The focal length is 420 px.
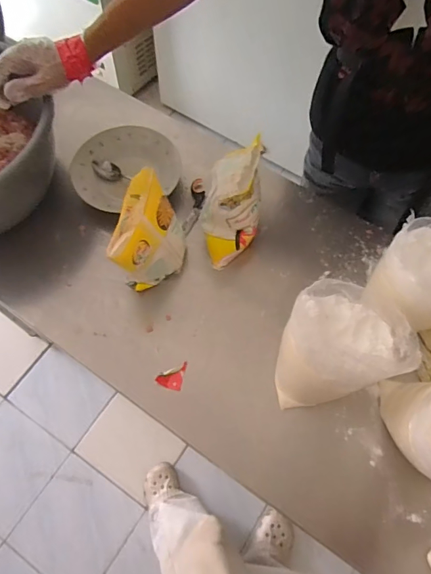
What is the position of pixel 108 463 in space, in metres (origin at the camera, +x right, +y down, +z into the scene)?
(-0.344, 0.570, 1.337)

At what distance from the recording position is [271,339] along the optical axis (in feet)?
2.16

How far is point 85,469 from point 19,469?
20.8 centimetres

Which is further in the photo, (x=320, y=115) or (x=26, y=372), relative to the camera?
(x=26, y=372)

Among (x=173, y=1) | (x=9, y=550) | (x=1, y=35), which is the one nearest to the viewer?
(x=173, y=1)

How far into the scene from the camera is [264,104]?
166.3 cm

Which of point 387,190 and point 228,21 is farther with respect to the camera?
point 228,21

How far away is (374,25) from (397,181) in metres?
0.28

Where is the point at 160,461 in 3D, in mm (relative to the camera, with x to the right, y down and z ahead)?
(-177, 564, 1342)

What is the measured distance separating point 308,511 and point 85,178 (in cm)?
65.7

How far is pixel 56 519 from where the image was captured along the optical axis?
1.27m

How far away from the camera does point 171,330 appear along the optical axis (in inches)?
26.44

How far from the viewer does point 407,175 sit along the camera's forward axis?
2.446 ft

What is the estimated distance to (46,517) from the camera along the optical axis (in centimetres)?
127.8

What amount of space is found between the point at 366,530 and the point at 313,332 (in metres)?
0.29

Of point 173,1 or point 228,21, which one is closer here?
point 173,1

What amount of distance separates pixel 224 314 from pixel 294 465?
24.8 centimetres

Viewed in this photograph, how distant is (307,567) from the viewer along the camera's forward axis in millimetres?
1159

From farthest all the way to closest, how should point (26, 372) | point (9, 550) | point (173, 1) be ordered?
point (26, 372), point (9, 550), point (173, 1)

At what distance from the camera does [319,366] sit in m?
0.53

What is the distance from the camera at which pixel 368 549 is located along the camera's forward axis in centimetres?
55.1

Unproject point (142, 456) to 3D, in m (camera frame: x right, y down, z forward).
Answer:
(-0.236, 0.551, 1.348)

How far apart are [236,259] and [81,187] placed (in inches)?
12.29
